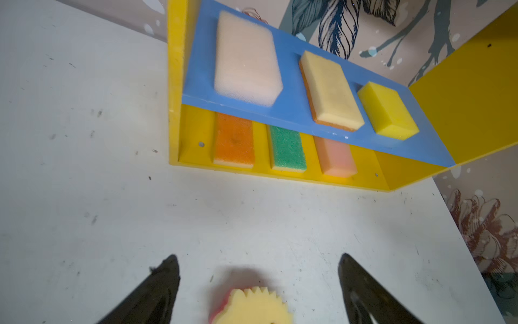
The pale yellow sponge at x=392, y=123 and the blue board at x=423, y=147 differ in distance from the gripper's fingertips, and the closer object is the pale yellow sponge.
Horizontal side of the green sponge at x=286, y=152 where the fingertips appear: left
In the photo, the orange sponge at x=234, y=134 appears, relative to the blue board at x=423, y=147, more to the left.
